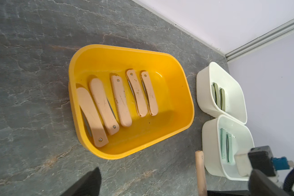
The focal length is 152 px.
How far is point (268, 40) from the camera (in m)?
0.708
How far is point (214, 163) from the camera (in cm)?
38.9
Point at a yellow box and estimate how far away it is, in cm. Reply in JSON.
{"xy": [134, 56], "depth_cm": 30.3}
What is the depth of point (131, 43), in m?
0.374
